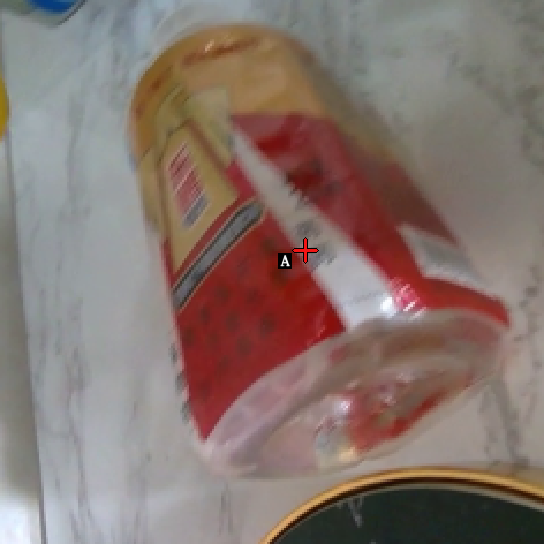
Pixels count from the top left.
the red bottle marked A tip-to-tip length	10.5 centimeters.
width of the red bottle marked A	5.8 centimeters.
